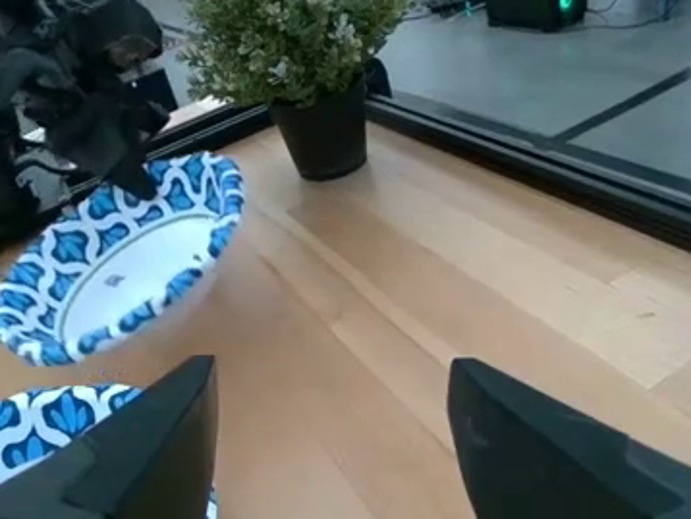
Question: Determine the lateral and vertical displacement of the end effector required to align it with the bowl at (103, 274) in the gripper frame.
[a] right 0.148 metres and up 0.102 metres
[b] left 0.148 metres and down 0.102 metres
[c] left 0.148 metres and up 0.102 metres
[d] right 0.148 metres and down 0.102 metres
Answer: b

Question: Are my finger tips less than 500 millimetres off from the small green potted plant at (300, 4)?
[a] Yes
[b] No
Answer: a

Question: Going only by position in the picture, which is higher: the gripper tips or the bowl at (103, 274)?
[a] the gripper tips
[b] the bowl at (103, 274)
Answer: b

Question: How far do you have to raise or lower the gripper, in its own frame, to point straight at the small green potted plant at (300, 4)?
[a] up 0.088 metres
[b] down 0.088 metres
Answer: a

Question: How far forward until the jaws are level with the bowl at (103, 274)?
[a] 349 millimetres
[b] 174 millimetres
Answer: a

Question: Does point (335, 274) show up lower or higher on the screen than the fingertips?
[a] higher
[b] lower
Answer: a

